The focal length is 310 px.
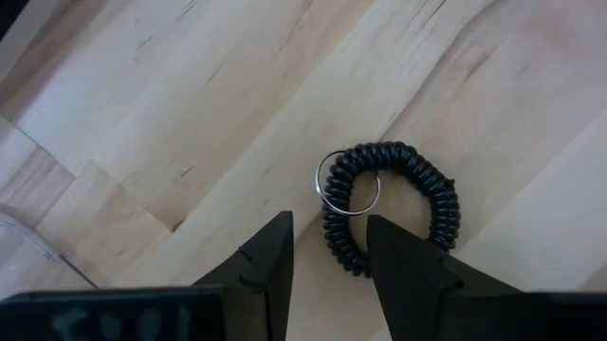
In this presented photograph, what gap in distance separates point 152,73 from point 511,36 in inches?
5.89

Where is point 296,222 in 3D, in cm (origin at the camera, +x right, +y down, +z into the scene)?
(-0.4, 2.2, 13.5)

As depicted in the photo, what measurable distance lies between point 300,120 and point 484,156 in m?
0.079

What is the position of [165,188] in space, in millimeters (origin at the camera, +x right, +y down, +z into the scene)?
(-62, 7, 136)

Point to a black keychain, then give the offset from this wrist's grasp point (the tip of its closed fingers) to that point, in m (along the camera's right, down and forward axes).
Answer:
(390,205), offset (0.025, -0.006, 0.019)

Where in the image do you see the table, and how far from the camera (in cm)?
[171,104], 13.2 cm

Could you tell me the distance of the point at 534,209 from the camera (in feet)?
0.422

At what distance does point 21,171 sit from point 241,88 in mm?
107

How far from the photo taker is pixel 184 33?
0.128 meters

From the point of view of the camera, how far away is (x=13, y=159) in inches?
5.35

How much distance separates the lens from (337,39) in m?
0.126

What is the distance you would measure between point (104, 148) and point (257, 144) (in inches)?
2.71

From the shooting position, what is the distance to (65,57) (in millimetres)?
129

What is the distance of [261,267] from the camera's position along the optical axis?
0.067 metres

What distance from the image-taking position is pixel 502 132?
0.126 metres

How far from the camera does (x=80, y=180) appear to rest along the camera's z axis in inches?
5.41
